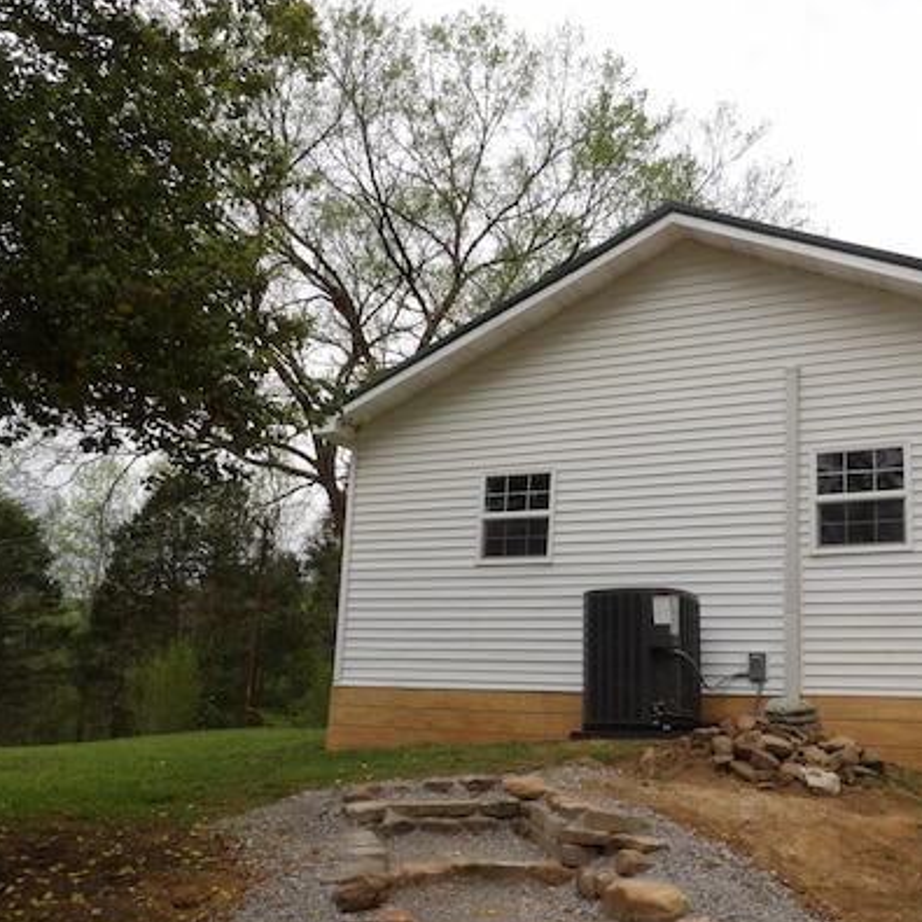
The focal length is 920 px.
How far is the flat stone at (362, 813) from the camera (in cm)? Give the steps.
Endpoints: (343, 810), (387, 810)
Real size ≈ 29.1 cm
Size in the image = 387 - 343 = 44 px
Depth = focal length * real size / size in the image = 920 * 29.1 / 44 = 608.5 cm
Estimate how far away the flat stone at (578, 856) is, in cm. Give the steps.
Endpoints: (553, 853), (597, 858)
Real size ≈ 25.8 cm
Size in the image = sqrt((597 - 553)^2 + (858 - 853)^2) = 44 px
Depth = focal length * real size / size in the image = 920 * 25.8 / 44 = 539.5 cm
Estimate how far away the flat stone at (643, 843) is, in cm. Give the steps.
Endpoints: (612, 842), (669, 845)
Real size ≈ 33.0 cm
Size in the image = sqrt((669 - 612)^2 + (845 - 842)^2) = 57 px
Depth = focal length * real size / size in the image = 920 * 33.0 / 57 = 532.6 cm
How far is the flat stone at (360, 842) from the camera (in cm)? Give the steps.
Endpoints: (339, 849), (386, 849)
Real size ≈ 27.8 cm
Size in the image = 386 - 339 = 47 px
Depth = focal length * real size / size in the image = 920 * 27.8 / 47 = 544.2 cm
